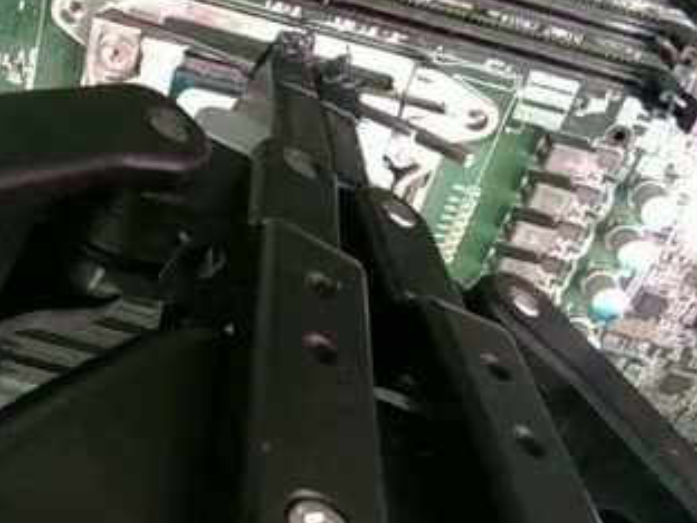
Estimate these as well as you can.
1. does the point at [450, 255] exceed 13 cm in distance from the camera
Yes
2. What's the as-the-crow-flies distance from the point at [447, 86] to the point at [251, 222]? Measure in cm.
About 11 cm
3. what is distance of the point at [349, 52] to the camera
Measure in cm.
About 19 cm
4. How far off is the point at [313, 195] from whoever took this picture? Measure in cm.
About 12 cm
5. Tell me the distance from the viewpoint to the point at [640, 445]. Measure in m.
About 0.11 m
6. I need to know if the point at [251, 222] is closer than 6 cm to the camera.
No
